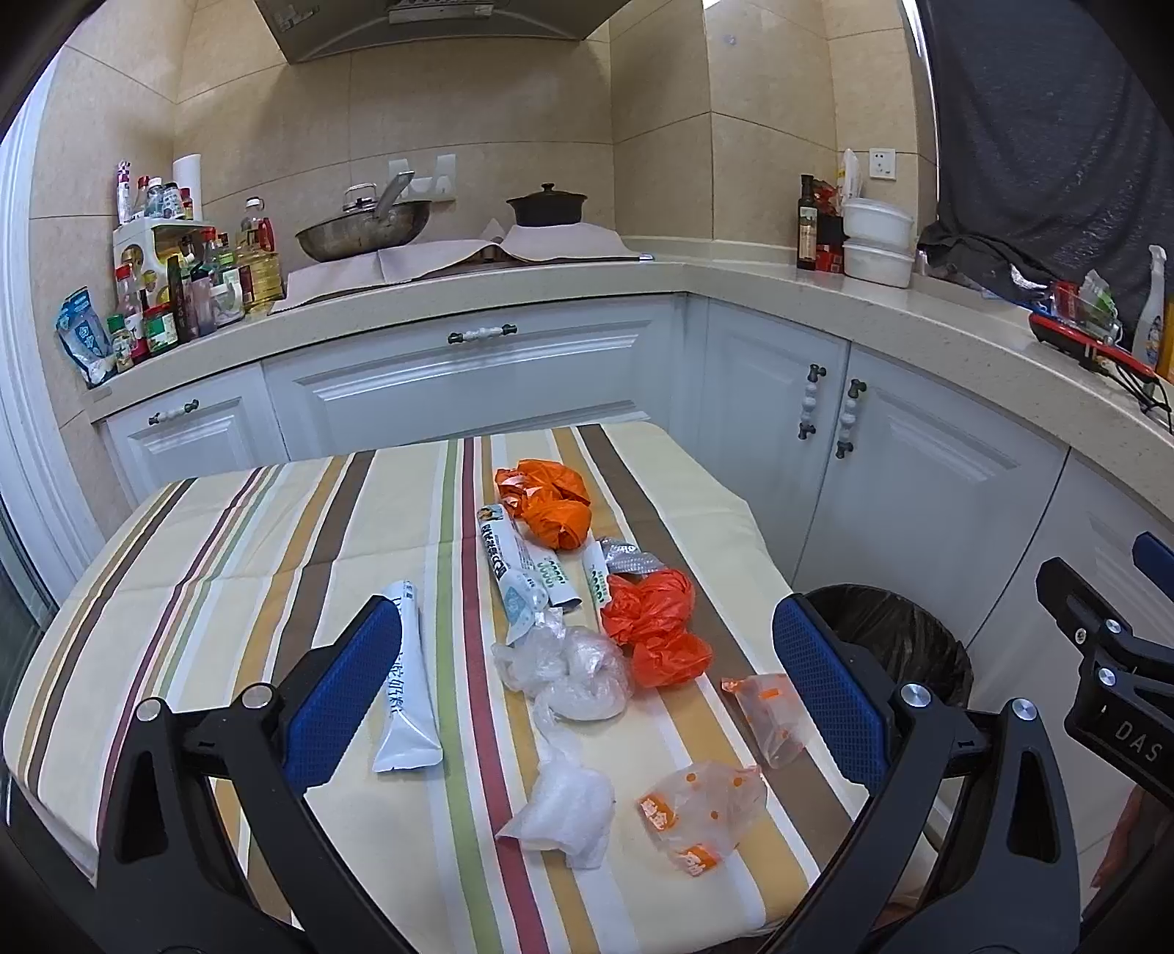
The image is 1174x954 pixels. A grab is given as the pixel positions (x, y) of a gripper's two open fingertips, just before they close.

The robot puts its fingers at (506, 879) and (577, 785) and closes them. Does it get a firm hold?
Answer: No

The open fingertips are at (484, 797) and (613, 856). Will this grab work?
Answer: Yes

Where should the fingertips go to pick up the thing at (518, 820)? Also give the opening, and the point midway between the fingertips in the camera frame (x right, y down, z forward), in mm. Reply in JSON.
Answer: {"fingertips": [[484, 793], [621, 845]], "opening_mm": 72, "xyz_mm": [-18, 163, 166]}

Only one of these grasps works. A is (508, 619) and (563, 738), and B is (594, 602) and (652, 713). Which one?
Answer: B

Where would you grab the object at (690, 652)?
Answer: [[588, 607], [644, 714]]

